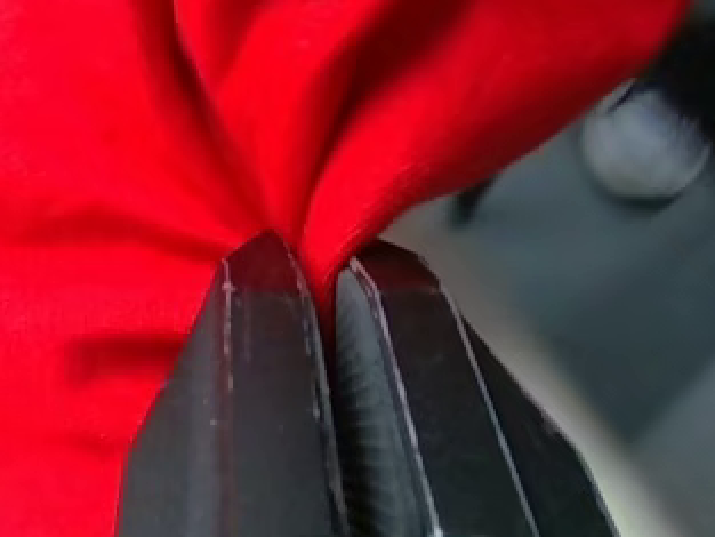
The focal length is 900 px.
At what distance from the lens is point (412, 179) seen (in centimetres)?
8.5

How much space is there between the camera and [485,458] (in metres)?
0.07

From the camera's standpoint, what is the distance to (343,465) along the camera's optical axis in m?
0.08

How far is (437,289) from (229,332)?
1.9 cm

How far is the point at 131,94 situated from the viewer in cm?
9.8

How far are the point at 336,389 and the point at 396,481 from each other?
0.044 ft

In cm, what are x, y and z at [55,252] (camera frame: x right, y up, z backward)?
(-3.6, 0.2, -10.4)

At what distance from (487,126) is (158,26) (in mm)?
36

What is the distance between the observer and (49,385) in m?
0.10

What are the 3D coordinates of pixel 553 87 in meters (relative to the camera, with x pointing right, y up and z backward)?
(0.018, 0.017, -0.086)

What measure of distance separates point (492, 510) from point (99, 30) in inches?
2.63

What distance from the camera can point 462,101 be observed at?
8.4 centimetres

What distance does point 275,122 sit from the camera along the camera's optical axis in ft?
0.28

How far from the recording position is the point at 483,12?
8.4 cm

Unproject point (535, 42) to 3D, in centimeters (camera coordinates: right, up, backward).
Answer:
(1.6, 2.1, -8.5)

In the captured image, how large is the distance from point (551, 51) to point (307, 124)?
23 mm

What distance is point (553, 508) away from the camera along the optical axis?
66 mm

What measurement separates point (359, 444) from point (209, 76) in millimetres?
39
